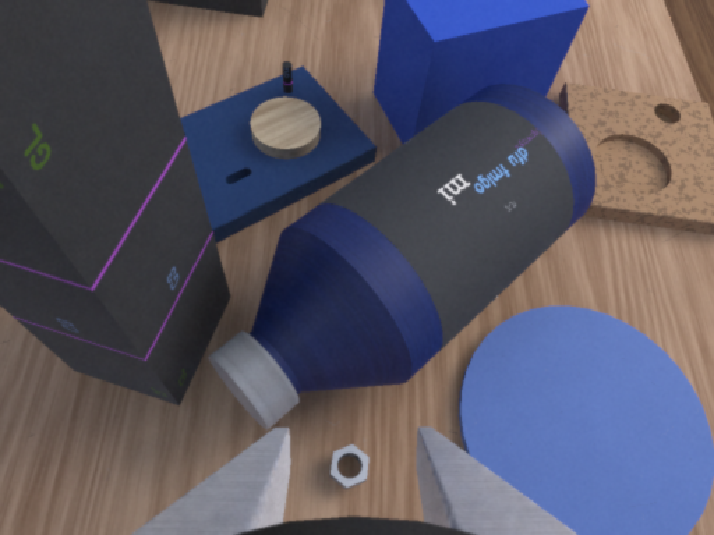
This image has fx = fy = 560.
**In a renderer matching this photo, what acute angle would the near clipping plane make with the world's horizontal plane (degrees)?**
roughly 30 degrees

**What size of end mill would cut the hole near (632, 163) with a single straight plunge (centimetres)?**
roughly 3.8 cm

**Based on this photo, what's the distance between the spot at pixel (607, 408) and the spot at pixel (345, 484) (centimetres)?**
roughly 10.5 cm

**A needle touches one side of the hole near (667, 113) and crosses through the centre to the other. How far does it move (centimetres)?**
roughly 1.4 cm

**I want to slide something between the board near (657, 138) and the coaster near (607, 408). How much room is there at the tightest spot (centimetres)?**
roughly 5.1 cm

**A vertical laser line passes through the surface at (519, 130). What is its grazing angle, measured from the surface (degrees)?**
roughly 87 degrees

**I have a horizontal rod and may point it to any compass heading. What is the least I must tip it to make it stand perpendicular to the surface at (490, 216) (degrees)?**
roughly 60 degrees

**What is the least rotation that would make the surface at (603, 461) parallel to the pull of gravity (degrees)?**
roughly 90 degrees

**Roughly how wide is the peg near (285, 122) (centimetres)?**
roughly 3.2 cm

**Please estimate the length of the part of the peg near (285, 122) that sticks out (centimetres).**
roughly 0.7 cm

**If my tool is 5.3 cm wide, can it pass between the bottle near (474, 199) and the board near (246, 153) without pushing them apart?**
no

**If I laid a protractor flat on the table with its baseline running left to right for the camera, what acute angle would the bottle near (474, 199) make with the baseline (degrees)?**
roughly 43 degrees

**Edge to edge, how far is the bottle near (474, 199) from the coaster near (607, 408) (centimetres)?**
roughly 1.5 cm

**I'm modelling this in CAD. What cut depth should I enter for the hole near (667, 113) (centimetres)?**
roughly 0.7 cm

